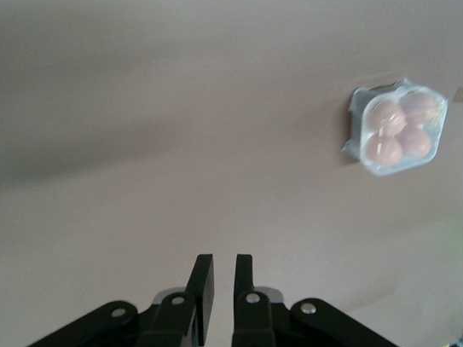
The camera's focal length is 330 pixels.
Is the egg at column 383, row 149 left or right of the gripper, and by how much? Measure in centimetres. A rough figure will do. right 18
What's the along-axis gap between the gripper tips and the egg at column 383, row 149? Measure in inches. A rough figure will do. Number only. 10
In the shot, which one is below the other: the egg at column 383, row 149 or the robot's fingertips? the robot's fingertips
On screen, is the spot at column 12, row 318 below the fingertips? yes
